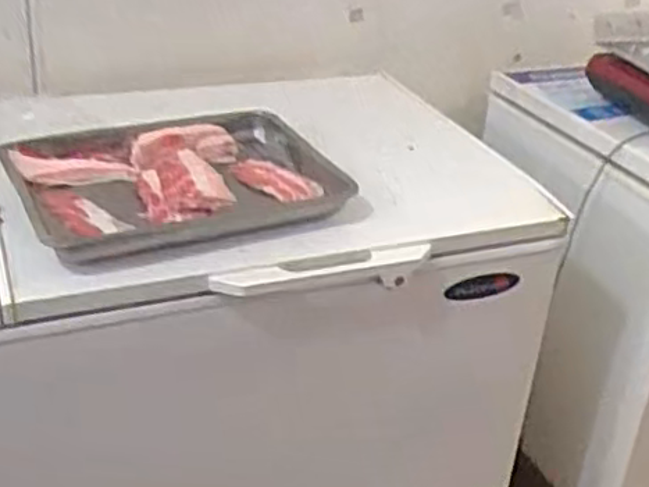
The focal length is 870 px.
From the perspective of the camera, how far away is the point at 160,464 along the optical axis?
1295mm

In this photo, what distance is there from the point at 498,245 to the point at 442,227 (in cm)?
9.7

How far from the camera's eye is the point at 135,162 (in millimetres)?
1299

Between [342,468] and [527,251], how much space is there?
0.475m

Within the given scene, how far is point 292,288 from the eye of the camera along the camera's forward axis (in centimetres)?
115.1

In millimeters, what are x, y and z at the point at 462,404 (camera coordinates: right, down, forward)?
(226, 263, 1433)

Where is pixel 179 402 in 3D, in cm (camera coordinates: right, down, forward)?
(-20.6, 22.7, 124.5)

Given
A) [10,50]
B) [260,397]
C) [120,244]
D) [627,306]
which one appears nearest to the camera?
[120,244]

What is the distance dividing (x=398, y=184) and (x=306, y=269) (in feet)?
1.241

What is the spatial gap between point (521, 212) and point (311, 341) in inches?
14.65

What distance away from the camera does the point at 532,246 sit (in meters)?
1.309

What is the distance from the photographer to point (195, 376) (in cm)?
122.1

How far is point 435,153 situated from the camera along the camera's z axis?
1.508 meters

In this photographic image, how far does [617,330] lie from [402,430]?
0.531 m

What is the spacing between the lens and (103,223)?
116.4cm

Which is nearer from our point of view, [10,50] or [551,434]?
[10,50]

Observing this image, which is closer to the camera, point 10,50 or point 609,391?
point 10,50

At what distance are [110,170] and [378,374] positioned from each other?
513 millimetres

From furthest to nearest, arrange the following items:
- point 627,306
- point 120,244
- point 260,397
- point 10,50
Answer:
point 627,306 → point 10,50 → point 260,397 → point 120,244

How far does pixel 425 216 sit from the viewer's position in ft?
4.233

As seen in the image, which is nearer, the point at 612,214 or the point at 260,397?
the point at 260,397

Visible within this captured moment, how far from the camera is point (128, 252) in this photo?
1.088m

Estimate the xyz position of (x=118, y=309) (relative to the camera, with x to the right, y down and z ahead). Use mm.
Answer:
(-251, 81, 1069)
